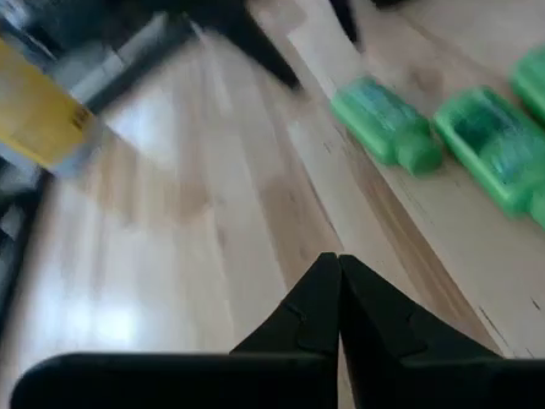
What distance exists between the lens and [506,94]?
0.232 meters

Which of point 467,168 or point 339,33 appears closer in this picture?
point 467,168

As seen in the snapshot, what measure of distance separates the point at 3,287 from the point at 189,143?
0.270m

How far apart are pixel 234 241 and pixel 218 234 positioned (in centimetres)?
2.1

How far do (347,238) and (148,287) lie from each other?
0.588 feet

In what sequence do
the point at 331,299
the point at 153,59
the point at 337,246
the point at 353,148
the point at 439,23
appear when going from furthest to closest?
1. the point at 153,59
2. the point at 439,23
3. the point at 353,148
4. the point at 337,246
5. the point at 331,299

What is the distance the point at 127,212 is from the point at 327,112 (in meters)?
0.235

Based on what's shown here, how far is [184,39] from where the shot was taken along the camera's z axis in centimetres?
62.9

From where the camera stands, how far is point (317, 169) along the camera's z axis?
292 millimetres

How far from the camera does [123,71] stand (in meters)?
0.665

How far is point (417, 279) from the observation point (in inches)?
7.94

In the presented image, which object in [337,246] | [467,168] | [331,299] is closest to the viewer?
[331,299]

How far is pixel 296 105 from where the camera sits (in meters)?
0.355

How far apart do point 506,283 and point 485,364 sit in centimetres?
16.7

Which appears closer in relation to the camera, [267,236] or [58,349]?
[267,236]

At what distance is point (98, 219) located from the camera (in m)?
0.456

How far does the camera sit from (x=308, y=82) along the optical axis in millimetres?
367

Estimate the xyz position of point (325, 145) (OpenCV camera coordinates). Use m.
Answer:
(0.041, -0.045, 0.304)

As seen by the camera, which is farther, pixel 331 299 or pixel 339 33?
pixel 339 33

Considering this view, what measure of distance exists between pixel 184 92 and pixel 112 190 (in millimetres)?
153

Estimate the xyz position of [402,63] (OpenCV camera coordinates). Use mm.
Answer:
(102, -111, 305)

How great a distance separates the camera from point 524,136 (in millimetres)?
182

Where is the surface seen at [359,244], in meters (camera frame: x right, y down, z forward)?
(0.052, 0.024, 0.235)
